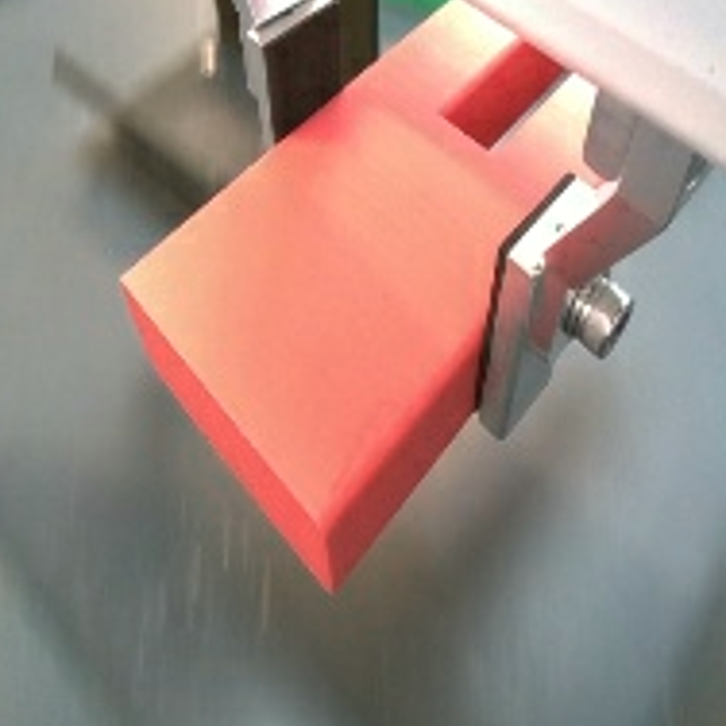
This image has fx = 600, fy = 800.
How far is the point at (685, 291) from me, looking through this camera? In cm, please. Answer in a sentence. Answer: Relative to the camera, the point at (685, 291) sits at a depth of 25.1 cm.
How far is the point at (662, 310) from me, looking through this camera? In cm, please. Answer in a sentence. Answer: Relative to the camera, the point at (662, 310) sits at a depth of 24.6 cm.
How far is the point at (685, 565) from me, looking through this camera? In cm, please. Answer in a sentence. Answer: Relative to the camera, the point at (685, 565) sits at a depth of 19.1 cm.
How far is the point at (415, 689) from me, looking through this camera? In cm, please. Answer in a sentence. Answer: Relative to the camera, the point at (415, 689) sits at a depth of 17.7 cm.
